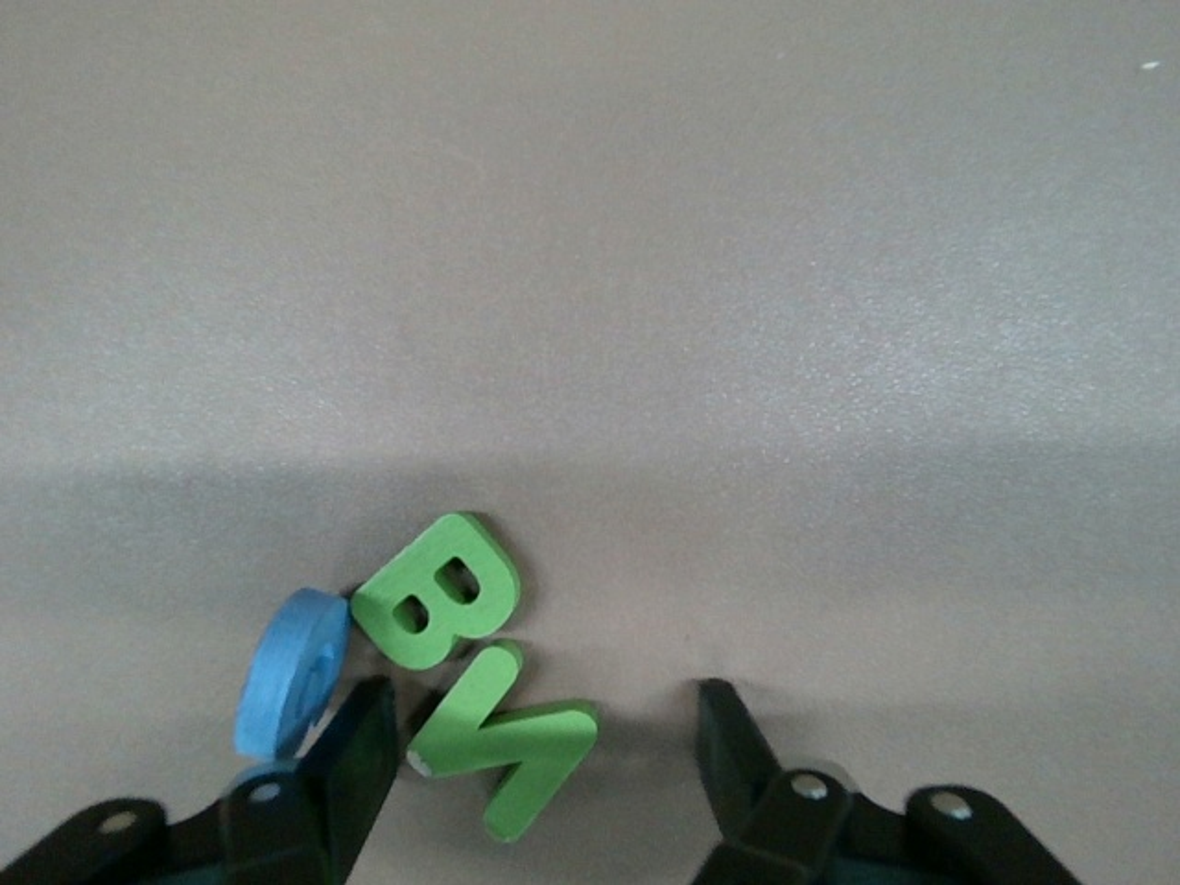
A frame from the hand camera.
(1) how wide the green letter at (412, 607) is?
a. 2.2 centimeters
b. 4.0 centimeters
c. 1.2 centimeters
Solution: a
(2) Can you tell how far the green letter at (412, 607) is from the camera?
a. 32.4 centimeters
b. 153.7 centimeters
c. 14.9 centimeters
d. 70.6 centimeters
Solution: c
